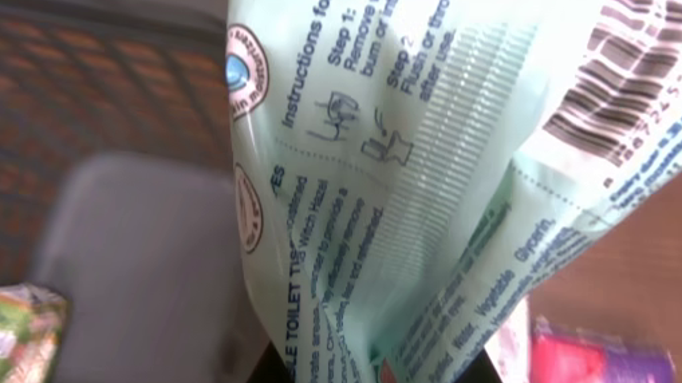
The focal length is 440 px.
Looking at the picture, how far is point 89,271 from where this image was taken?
1.406ft

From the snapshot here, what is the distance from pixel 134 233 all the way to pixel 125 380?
0.134m

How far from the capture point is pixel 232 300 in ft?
1.375

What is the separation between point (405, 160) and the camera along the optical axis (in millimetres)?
74

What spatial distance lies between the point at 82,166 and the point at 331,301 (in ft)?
1.472

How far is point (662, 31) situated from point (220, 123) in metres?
0.307

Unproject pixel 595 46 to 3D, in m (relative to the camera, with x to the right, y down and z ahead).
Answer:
(0.040, -0.023, 0.066)

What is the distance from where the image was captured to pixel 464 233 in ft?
0.244

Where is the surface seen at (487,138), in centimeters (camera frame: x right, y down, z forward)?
(2.4, -0.9, 7.0)

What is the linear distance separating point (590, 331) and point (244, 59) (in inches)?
19.03

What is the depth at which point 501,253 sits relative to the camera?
7.0cm

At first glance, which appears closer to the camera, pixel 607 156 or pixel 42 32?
pixel 607 156

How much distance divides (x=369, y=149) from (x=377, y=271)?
0.073 ft

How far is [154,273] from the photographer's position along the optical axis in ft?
1.402

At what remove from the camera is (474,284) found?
2.81 inches

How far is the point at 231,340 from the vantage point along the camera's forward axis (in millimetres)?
411

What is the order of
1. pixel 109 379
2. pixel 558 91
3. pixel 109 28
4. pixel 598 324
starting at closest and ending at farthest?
pixel 558 91 → pixel 109 28 → pixel 109 379 → pixel 598 324

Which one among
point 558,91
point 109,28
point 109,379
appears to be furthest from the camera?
point 109,379

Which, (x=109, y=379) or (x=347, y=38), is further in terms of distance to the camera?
(x=109, y=379)

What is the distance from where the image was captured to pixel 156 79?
28.5 centimetres

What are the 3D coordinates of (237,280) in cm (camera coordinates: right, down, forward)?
(-9.8, 8.5, 42.4)

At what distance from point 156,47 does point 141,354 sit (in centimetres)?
29.3

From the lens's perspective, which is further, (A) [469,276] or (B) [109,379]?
(B) [109,379]
